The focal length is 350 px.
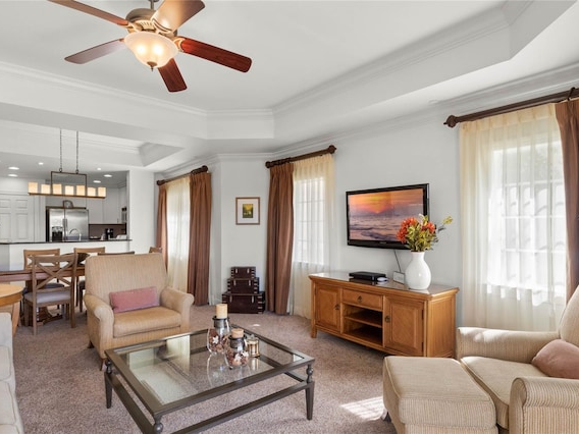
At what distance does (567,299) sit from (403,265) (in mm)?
1420

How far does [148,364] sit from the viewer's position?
7.42 feet

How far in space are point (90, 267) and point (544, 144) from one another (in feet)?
13.4

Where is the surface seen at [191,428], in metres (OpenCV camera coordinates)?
(-0.51, 1.10, 1.82)

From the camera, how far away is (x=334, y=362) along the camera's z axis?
10.6ft

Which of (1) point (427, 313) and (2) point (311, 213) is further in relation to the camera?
(2) point (311, 213)

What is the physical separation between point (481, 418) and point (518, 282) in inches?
61.6

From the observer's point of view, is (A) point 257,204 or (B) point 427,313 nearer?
(B) point 427,313

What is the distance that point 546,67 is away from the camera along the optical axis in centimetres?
252

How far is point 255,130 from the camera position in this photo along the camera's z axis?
4417mm

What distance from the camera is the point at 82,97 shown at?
3.52 m

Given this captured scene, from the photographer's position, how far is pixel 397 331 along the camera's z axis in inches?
122

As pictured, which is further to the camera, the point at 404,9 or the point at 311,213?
the point at 311,213

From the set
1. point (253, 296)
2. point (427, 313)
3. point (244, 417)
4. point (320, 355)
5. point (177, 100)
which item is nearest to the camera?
point (244, 417)

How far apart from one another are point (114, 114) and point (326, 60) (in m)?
2.30

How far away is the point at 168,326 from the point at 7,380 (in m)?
1.37

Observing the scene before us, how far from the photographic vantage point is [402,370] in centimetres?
196

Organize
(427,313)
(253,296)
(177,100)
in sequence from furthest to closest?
1. (253,296)
2. (177,100)
3. (427,313)

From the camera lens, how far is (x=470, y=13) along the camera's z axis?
93.9 inches

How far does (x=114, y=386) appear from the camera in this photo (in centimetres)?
220

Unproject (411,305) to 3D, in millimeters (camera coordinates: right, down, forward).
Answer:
(1038, 751, 2978)

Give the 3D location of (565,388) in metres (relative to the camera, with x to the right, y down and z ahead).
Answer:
(1.18, 0.74, 1.50)

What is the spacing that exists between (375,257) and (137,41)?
3.04 metres
